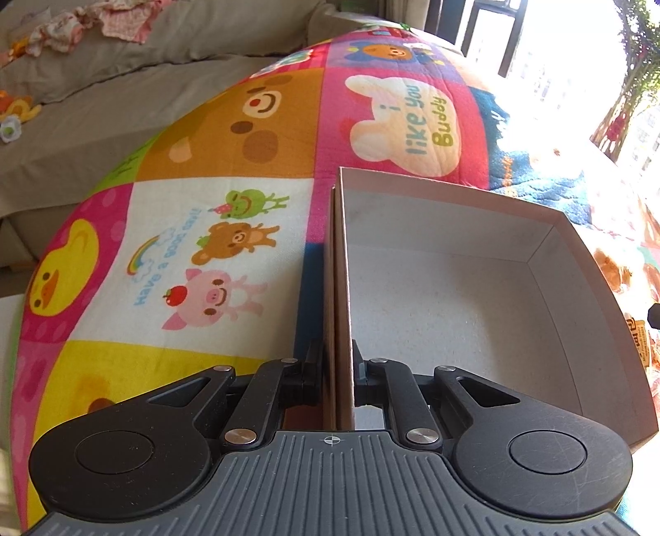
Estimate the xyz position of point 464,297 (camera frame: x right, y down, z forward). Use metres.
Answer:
(0.095, 0.018, 0.207)

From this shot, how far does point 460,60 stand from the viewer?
41.9cm

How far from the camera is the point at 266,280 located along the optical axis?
0.676 ft

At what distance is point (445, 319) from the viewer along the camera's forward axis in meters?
0.193

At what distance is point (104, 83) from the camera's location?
73.4 centimetres

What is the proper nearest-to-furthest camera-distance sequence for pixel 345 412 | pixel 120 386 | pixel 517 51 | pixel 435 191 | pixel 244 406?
pixel 244 406
pixel 345 412
pixel 120 386
pixel 435 191
pixel 517 51

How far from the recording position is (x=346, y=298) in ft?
0.389

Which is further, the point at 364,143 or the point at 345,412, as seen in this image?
the point at 364,143

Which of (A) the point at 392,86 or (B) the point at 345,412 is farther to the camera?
(A) the point at 392,86

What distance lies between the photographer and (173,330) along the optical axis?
0.177m

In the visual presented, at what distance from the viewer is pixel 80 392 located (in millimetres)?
143

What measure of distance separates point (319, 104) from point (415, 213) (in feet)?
0.613

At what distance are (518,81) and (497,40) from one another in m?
0.503

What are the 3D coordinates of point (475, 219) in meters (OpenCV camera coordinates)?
(0.106, -0.039, 0.209)

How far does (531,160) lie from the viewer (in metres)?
0.322

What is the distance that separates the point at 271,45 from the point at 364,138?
3.188 feet

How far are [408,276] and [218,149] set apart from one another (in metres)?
0.227

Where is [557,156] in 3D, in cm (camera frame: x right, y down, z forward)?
(32.3, -16.6, 33.1)

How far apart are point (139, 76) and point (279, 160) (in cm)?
94.6

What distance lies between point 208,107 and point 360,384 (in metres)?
0.368

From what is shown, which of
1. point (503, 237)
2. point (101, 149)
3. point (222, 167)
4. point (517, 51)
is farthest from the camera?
point (517, 51)

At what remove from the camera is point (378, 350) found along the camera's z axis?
0.174 m

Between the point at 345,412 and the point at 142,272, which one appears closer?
the point at 345,412
